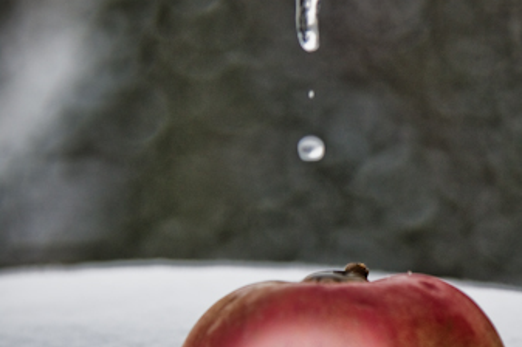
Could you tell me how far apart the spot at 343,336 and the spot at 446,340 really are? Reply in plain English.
approx 2.3 cm
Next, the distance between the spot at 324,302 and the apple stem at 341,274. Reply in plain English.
Roughly 2.1 cm in a straight line.
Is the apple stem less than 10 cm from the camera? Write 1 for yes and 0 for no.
0
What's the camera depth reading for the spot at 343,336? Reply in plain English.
Close to 18.9 cm.
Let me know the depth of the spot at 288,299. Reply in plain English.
The depth is 19.5 cm.
